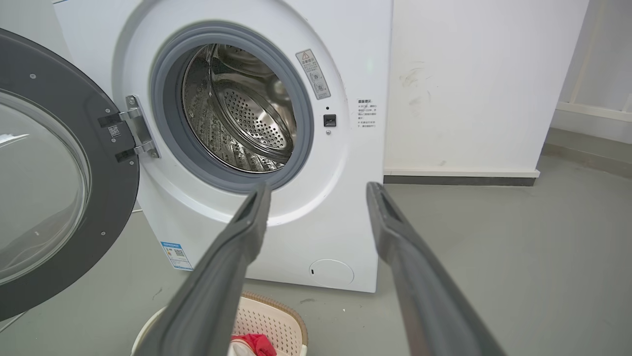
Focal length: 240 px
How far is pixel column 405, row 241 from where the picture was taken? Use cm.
Its depth is about 7.7 cm.
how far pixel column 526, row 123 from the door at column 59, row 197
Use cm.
They're about 135.8 cm apart.
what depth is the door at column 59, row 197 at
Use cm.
Approximately 41.1 cm.
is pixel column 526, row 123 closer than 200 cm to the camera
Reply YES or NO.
YES
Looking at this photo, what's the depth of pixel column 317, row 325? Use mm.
Looks like 602 mm.
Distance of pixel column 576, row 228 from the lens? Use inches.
About 30.7 in.
